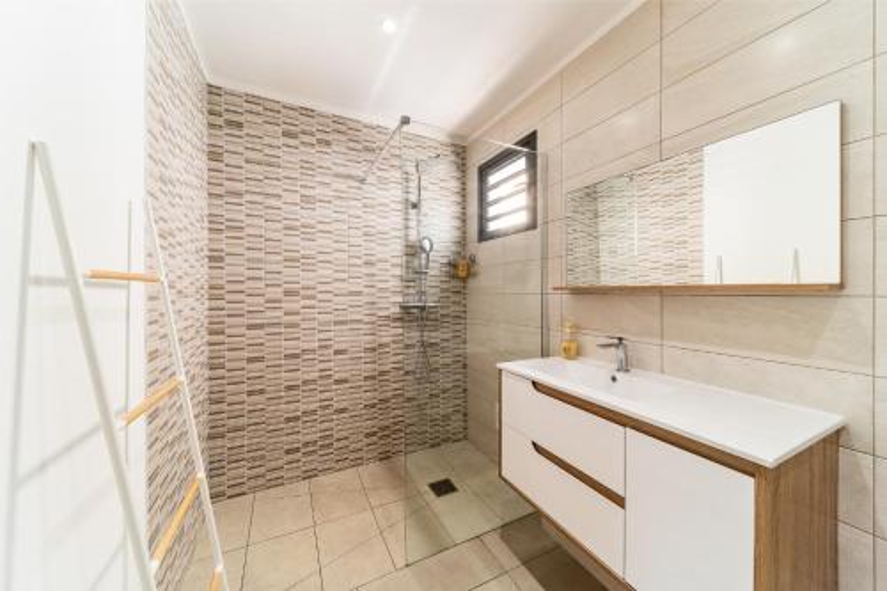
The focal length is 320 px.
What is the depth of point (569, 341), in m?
1.795
